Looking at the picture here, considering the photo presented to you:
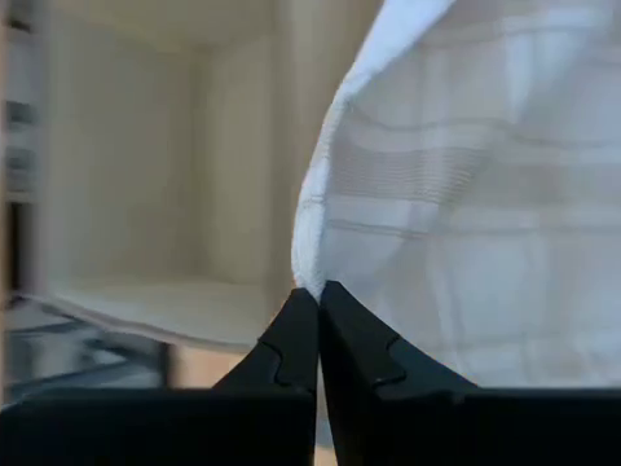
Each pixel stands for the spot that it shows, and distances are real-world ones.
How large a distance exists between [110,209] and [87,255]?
5.0cm

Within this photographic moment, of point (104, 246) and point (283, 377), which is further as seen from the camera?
point (104, 246)

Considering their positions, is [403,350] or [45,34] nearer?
[403,350]

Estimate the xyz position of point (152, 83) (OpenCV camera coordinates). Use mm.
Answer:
(-165, -156, 423)

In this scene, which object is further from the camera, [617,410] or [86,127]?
[86,127]

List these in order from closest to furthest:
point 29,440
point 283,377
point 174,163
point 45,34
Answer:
point 29,440 → point 283,377 → point 45,34 → point 174,163

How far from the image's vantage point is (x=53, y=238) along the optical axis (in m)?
0.34

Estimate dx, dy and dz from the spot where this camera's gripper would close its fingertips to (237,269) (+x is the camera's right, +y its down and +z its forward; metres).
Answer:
(-0.084, 0.022, 0.362)

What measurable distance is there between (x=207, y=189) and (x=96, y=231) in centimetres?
14.7

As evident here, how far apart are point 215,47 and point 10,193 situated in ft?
3.64

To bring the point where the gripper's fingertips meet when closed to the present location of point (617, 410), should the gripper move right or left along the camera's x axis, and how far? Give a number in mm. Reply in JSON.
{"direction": "right", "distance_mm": 25}

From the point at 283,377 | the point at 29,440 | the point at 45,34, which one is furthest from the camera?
the point at 45,34

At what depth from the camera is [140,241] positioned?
41.3 centimetres

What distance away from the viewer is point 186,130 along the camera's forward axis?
1.519ft

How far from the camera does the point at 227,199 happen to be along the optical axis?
0.49 m

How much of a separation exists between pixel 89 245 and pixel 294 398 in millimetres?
388

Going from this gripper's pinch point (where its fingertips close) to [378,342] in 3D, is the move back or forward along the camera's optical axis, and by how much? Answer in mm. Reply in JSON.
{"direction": "back", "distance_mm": 34}

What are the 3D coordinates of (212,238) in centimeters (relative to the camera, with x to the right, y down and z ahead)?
(-11.6, 0.7, 48.9)

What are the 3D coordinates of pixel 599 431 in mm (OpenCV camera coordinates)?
(24, 17, 37)

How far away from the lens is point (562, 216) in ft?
0.73

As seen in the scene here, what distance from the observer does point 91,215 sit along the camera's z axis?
369 mm

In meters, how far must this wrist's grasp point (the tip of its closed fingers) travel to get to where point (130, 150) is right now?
0.36

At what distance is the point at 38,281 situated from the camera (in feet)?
1.08

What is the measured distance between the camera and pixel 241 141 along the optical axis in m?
0.47

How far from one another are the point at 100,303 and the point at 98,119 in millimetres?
180

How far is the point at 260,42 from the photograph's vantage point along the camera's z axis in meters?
0.45

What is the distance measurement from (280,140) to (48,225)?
234 millimetres
